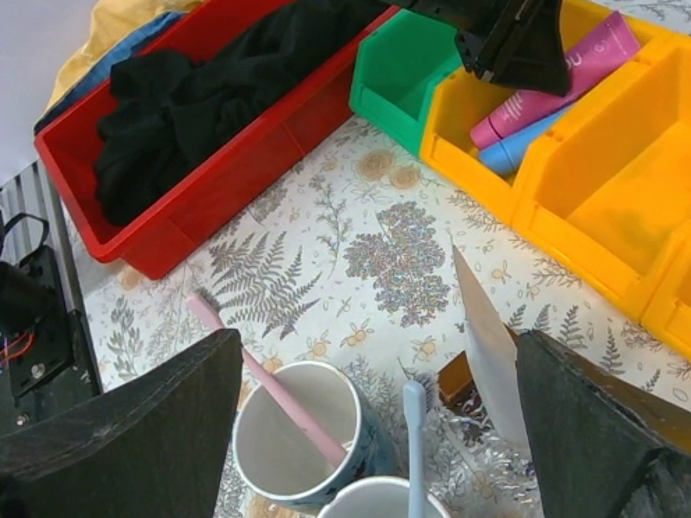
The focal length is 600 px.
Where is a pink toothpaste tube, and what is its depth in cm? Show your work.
Position in the image: (603, 50)
Endpoints: (483, 148), (629, 29)
Apparent size = √((629 − 483)² + (148 − 29)²) = 188 px
True size ≈ 14.3 cm
Depth = focal length × true size ÷ apparent size = 600 × 14.3 ÷ 188 = 45.6 cm
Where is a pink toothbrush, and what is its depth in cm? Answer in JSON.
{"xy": [329, 447], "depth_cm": 37.7}
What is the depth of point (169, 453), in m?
0.099
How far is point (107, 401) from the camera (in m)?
0.097
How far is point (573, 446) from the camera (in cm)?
10.5
